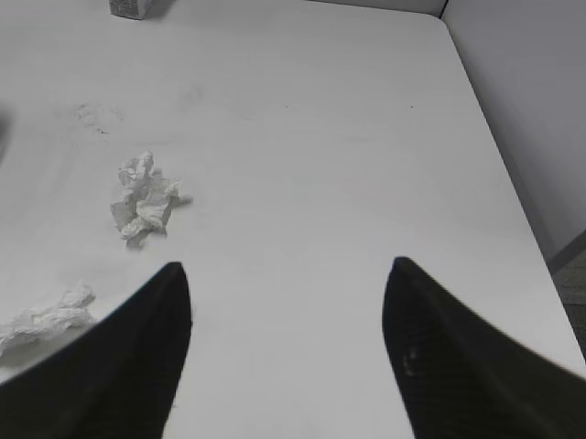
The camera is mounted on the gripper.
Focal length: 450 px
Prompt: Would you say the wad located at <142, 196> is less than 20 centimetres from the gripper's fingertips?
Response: no

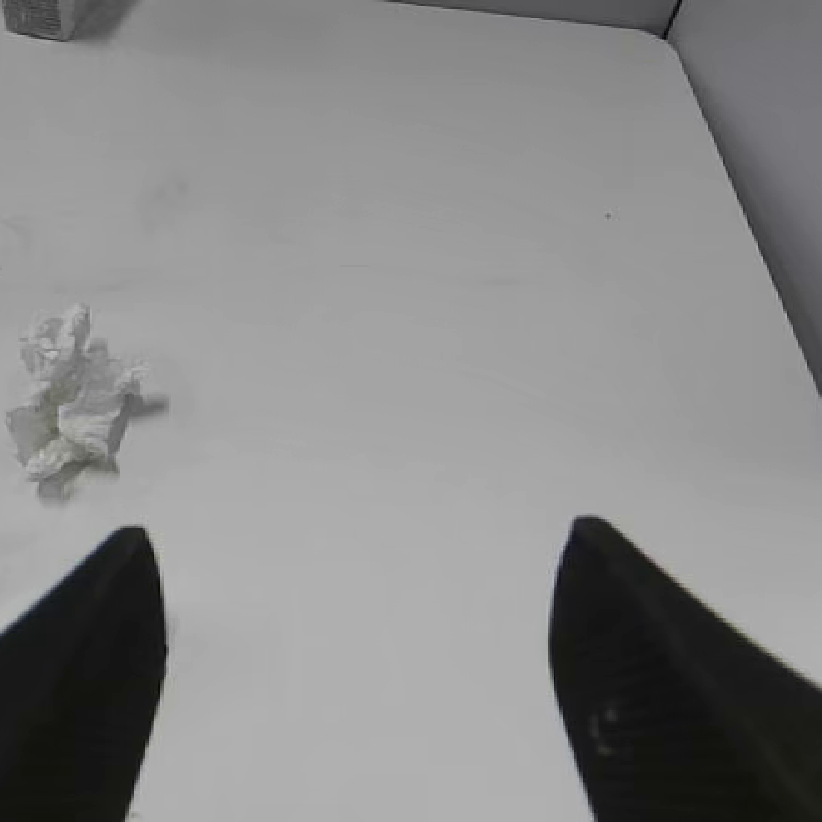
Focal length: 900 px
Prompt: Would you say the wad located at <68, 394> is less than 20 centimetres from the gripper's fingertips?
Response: no

